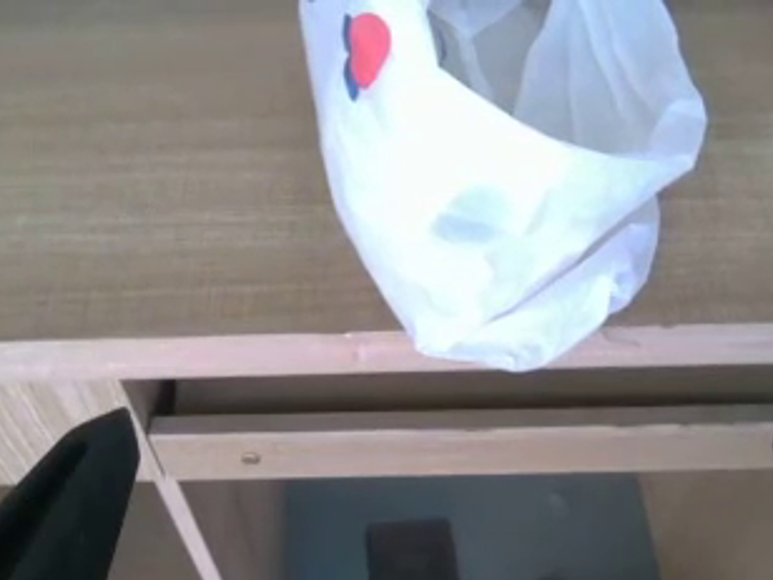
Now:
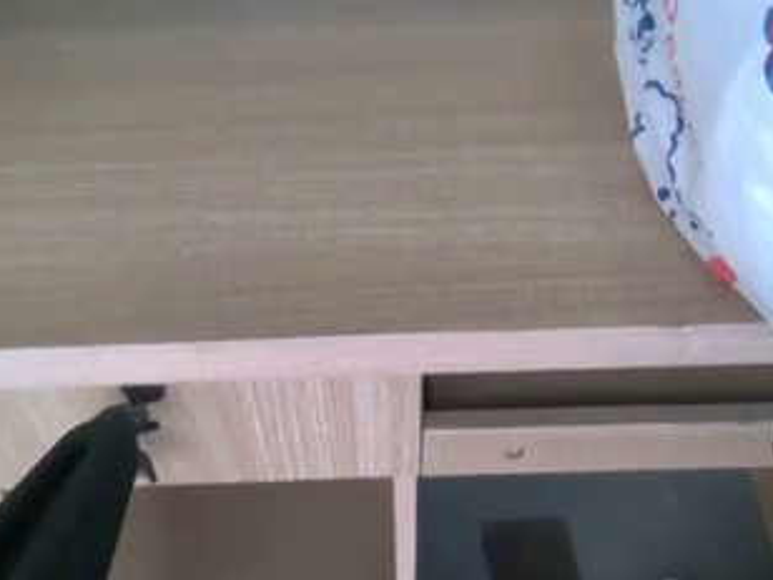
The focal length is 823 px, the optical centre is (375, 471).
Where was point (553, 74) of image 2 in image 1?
[293, 78]
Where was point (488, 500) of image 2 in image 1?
[372, 502]
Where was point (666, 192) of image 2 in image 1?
hidden
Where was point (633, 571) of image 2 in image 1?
[512, 574]
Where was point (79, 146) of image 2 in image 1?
out of view
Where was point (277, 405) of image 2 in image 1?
out of view
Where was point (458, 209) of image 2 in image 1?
[154, 215]
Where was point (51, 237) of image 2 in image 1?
out of view
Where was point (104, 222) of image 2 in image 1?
out of view
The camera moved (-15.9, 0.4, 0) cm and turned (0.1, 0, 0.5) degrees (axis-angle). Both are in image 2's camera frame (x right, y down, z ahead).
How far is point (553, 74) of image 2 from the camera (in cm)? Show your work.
In image 1: (293, 78)
Lens distortion: small
Without the rotation = (293, 78) rotated by (-0.1, 0, -0.5) degrees = (290, 80)
Disparity in x = 290 - 553 = -263 px
Pixels from centre = 290 - 375 = -85 px
Depth = (focal length · move right - pixels from centre · move ahead) / disparity = (823 · (-15.9) - (-85) · 0) / (-263) = (-13085.7 - 0) / (-263) = -13085.7 / (-263) = 49.8 cm
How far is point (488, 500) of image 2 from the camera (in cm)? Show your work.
In image 1: (372, 502)
Lens distortion: small
Without the rotation = (372, 502) rotated by (-0.1, 0, -0.5) degrees = (372, 503)
Disparity in x = 372 - 488 = -116 px
Pixels from centre = 372 - 375 = -3 px
Depth = (focal length · move right - pixels from centre · move ahead) / disparity = (823 · (-15.9) - (-3) · 0) / (-116) = (-13085.7 - 0) / (-116) = -13085.7 / (-116) = 112.8 cm
